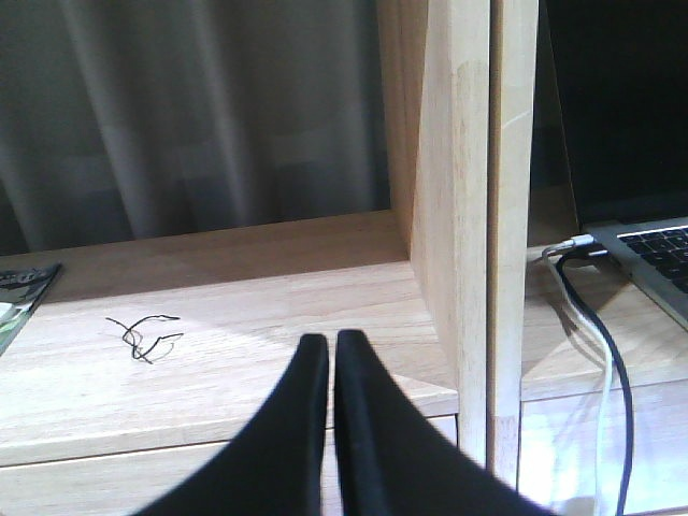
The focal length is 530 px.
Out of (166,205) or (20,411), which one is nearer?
(20,411)

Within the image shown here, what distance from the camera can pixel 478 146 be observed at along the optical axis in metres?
0.270

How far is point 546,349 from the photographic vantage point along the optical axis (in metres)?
0.365

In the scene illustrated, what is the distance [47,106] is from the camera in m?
0.614

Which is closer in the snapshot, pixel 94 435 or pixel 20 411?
pixel 94 435

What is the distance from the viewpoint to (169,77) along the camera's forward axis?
604 mm

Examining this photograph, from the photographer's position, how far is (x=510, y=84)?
260mm

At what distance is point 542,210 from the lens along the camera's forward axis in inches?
21.94

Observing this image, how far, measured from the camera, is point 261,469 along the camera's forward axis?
6.8 cm

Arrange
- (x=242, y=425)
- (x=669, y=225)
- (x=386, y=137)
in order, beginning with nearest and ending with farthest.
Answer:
(x=242, y=425)
(x=669, y=225)
(x=386, y=137)

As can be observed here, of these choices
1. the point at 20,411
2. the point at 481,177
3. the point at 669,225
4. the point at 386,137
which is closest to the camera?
the point at 481,177

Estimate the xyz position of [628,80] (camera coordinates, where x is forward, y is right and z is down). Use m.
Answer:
(0.489, 0.272, -0.142)

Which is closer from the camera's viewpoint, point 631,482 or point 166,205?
point 631,482

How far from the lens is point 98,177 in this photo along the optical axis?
65.3cm

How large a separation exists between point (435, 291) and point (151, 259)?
1.070 feet

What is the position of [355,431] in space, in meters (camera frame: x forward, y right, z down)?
(0.078, 0.004, 0.029)

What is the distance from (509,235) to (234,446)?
0.249m

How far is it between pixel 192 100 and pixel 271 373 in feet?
1.217

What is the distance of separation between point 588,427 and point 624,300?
0.103 m

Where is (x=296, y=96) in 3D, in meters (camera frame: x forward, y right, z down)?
(0.625, -0.041, -0.164)

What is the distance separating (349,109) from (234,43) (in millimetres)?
149

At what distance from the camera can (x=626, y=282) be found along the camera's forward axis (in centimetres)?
42.9

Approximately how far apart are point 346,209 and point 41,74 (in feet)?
1.249
